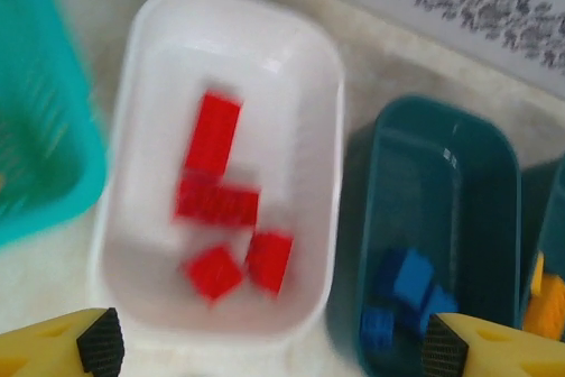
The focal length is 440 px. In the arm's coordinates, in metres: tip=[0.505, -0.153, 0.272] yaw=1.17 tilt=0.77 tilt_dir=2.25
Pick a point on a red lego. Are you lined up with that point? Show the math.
Red lego: at (213, 135)
Where the gripper would land if lowered straight down: (126, 283)
Gap right in the picture: about 0.055 m
Gap up in the picture: about 0.113 m
Picture right, in the arm's axes = (cos(yaw), sin(yaw)) = (cos(1.17), sin(1.17)) = (0.390, 0.921)
Picture up, in the arm's axes = (-sin(yaw), cos(yaw)) = (-0.921, 0.390)
Move = gap right * picture right + gap up * picture up = 0.055 * (0.390, 0.921) + 0.113 * (-0.921, 0.390) = (-0.083, 0.095) m
Target = tip + move = (0.505, -0.153) + (-0.083, 0.095) = (0.422, -0.058) m
Length of the move = sqrt((-0.083)^2 + 0.095^2) = 0.126 m
Lined up (within 0.02 m)? 0.126 >= 0.02, so no
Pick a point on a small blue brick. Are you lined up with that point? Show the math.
Small blue brick: at (378, 320)
Where the gripper would land if lowered straight down: (126, 283)
Gap right in the picture: about 0.204 m
Gap up in the picture: about -0.032 m
Picture right, in the arm's axes = (cos(yaw), sin(yaw)) = (cos(1.17), sin(1.17)) = (0.390, 0.921)
Picture up, in the arm's axes = (-sin(yaw), cos(yaw)) = (-0.921, 0.390)
Move = gap right * picture right + gap up * picture up = 0.204 * (0.390, 0.921) + (-0.032) * (-0.921, 0.390) = (0.109, 0.175) m
Target = tip + move = (0.505, -0.153) + (0.109, 0.175) = (0.614, 0.022) m
Length of the move = sqrt(0.109^2 + 0.175^2) = 0.206 m
Lined up (within 0.02 m)? 0.206 >= 0.02, so no
